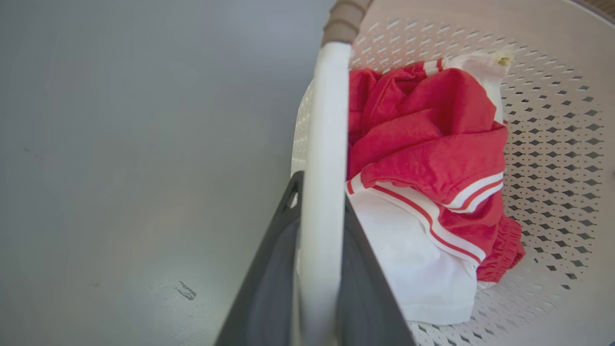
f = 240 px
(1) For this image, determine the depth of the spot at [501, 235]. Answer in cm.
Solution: approximately 17.6 centimetres
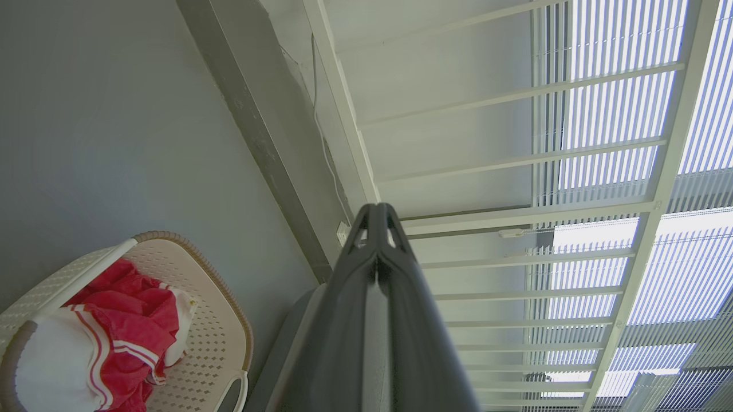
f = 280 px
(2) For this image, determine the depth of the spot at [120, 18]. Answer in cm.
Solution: approximately 44.3 centimetres
